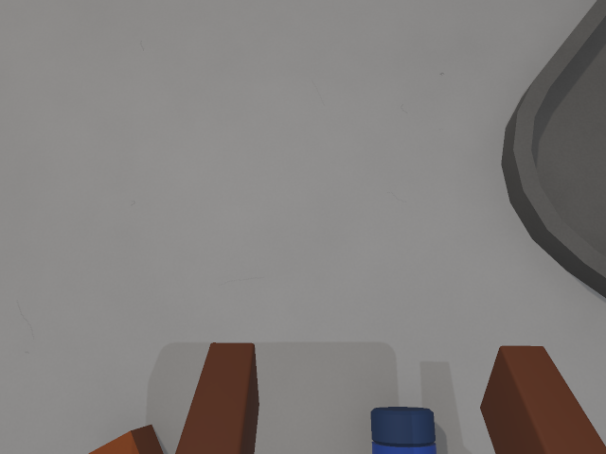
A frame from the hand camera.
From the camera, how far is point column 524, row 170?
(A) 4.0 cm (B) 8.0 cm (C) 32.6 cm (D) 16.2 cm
D
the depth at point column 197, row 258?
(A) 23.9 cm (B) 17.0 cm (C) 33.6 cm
B
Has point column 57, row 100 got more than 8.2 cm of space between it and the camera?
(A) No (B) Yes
B
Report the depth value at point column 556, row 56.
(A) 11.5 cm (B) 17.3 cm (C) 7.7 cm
B
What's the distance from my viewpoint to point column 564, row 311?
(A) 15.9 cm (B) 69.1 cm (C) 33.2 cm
A
